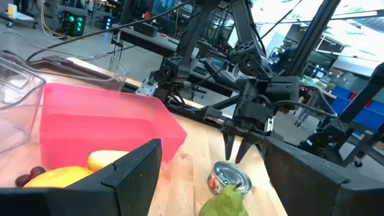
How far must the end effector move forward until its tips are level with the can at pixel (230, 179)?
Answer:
206 millimetres
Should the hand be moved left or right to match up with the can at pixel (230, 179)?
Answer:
Right
